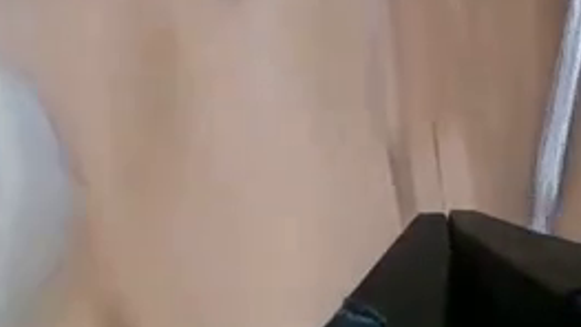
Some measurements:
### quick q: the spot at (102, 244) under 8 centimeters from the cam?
No.

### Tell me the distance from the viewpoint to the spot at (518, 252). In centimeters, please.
8.3 centimeters.

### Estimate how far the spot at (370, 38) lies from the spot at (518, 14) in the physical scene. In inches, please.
1.4 inches.

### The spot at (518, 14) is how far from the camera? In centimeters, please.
16.3 centimeters.

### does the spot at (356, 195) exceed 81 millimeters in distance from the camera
Yes.

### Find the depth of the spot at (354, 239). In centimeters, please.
15.9 centimeters.

